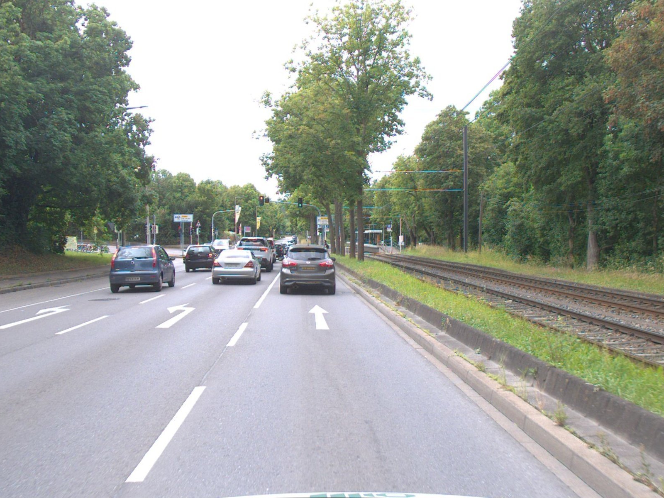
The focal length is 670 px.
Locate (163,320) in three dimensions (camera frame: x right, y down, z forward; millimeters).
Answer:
(-3480, 1396, 13792)

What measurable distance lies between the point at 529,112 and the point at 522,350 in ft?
90.2

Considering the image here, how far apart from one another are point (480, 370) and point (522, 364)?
499 millimetres

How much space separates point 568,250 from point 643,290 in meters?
16.1

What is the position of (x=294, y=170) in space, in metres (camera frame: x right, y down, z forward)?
(-2.13, -4.28, 38.36)

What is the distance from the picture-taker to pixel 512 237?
163ft

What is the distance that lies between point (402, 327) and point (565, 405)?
7571 mm

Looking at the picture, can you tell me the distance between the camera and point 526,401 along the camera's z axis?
623 cm

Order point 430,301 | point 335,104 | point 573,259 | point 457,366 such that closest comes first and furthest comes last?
point 457,366, point 430,301, point 573,259, point 335,104

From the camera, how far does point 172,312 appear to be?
1523 centimetres

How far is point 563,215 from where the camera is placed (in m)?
38.4

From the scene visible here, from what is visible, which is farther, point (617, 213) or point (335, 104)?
point (335, 104)

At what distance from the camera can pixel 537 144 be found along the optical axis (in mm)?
34570

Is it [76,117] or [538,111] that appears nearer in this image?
[76,117]

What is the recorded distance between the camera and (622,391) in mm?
5519

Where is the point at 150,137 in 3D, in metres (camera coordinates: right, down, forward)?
(-12.38, -7.30, 45.70)

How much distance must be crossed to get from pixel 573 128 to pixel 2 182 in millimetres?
25166

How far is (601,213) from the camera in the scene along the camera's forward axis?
32461mm

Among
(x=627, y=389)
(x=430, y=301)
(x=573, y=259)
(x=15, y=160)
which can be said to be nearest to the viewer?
(x=627, y=389)

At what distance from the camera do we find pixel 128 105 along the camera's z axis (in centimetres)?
4484

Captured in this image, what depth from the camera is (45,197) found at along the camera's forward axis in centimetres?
4390

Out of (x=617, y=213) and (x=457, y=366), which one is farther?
(x=617, y=213)

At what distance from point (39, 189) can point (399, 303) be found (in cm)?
3090
